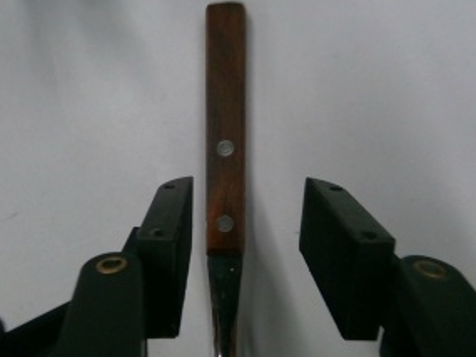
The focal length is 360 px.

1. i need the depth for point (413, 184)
0.139 m
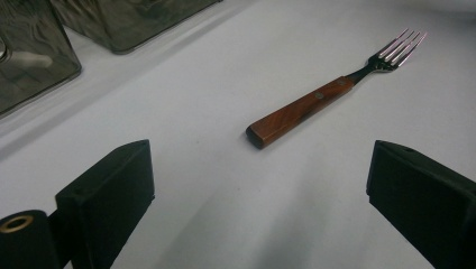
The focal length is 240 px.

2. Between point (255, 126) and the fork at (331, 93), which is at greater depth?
The fork at (331, 93)
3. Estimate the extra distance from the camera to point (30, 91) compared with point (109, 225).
0.096 m
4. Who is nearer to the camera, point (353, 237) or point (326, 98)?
Point (353, 237)
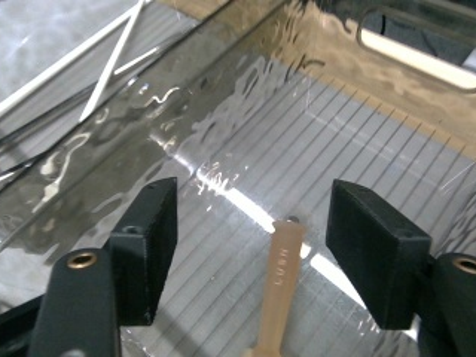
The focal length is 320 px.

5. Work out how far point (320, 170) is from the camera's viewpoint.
0.221 m
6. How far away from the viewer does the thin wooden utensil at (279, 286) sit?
0.188 m
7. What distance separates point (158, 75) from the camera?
0.182 m
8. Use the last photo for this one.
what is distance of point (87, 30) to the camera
0.293 m
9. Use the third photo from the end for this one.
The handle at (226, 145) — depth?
0.135 m
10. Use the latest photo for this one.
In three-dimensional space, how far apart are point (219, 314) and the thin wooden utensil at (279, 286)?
0.038 m
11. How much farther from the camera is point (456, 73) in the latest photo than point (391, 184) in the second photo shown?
0.127 m
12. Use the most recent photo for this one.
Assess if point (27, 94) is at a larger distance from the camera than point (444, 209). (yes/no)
Yes
